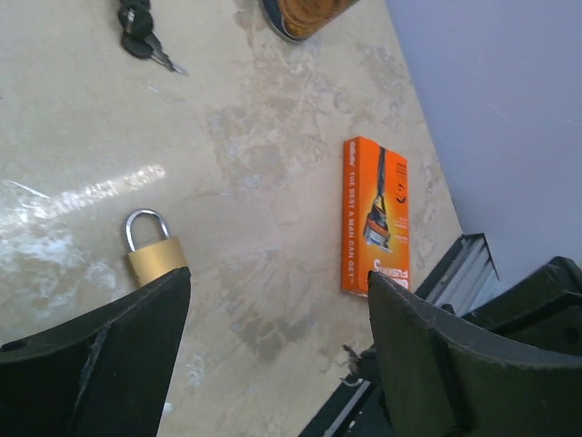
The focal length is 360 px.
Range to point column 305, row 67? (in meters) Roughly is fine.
Approximately 0.39 meters
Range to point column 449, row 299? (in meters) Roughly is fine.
Approximately 0.54 meters
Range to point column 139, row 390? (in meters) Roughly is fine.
Approximately 0.10 meters
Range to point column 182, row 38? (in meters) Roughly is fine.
Approximately 0.30 meters
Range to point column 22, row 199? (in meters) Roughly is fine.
Approximately 0.21 meters
